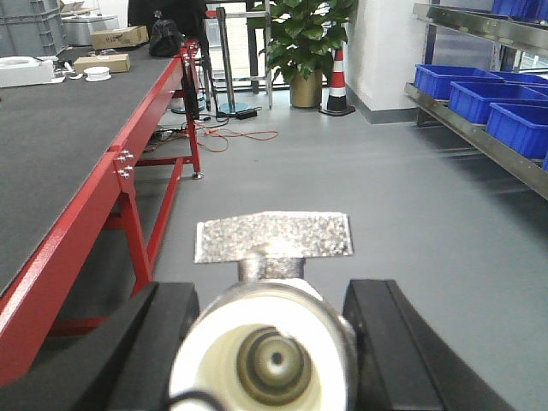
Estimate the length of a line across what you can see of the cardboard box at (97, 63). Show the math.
True size ≈ 25.1 cm
Opposite edges: (74, 64), (129, 63)
Size in pixels = sqrt((129 - 74)^2 + (64 - 63)^2) = 55 px
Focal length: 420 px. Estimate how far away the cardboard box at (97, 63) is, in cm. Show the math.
Distance from the camera = focal length * true size / size in pixels = 420 * 25.1 / 55 = 191.7 cm
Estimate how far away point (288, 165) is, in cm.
266.7
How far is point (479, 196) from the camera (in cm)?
226.9
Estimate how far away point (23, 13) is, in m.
2.18
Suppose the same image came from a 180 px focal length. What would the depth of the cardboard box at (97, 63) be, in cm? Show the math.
Distance from the camera = focal length * true size / size in pixels = 180 * 25.1 / 55 = 82.1 cm
